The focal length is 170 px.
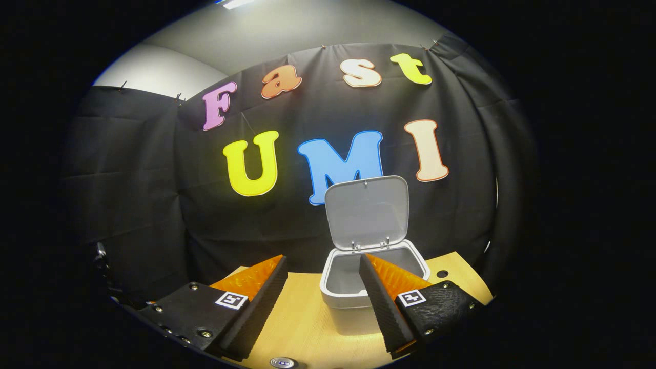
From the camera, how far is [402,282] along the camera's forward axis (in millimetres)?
86

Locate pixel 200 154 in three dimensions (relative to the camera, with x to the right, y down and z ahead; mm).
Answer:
(-628, -194, 615)

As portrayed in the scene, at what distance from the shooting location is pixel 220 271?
649mm

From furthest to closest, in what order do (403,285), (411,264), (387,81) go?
(387,81)
(411,264)
(403,285)

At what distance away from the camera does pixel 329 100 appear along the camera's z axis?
0.59 meters

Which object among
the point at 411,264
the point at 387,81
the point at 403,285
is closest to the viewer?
the point at 403,285

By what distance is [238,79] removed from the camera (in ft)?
1.86

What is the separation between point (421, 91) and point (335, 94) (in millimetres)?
422

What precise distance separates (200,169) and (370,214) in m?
0.79

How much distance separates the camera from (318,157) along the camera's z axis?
60.6 cm

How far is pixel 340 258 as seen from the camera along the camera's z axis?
1.173ft

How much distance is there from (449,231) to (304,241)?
26.43 inches

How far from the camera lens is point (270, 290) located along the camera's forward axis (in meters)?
0.09

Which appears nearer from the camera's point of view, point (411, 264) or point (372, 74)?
point (411, 264)

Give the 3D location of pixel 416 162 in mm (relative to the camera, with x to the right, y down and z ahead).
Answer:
(368, -117, 578)

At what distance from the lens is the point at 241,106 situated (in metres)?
0.58

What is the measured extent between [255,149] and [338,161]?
33.7 centimetres

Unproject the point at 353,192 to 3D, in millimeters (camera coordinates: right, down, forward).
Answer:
(59, 12, 342)

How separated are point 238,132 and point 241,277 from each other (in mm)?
686

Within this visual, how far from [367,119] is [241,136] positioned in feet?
1.75

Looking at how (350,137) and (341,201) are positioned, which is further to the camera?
(350,137)

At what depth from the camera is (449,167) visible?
1.820ft

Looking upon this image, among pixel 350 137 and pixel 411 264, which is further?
pixel 350 137
